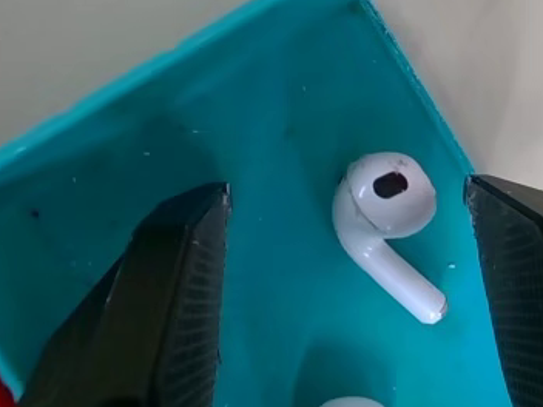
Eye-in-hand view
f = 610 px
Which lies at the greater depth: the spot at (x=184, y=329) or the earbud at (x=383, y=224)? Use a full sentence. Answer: From the camera's viewpoint, the farther of the spot at (x=184, y=329) and the earbud at (x=383, y=224) is the earbud at (x=383, y=224).
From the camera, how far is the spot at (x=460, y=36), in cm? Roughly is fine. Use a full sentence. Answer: Seen from the camera, the spot at (x=460, y=36) lies at a depth of 13 centimeters.
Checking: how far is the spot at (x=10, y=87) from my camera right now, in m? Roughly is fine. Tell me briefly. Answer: The spot at (x=10, y=87) is at a depth of 0.11 meters.
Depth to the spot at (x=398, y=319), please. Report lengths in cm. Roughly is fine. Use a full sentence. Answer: Measured from the camera, the spot at (x=398, y=319) is 12 centimeters away.
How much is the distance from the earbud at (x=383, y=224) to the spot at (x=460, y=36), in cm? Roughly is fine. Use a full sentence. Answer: The earbud at (x=383, y=224) and the spot at (x=460, y=36) are 5 centimeters apart.
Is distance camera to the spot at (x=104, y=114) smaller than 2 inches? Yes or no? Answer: No
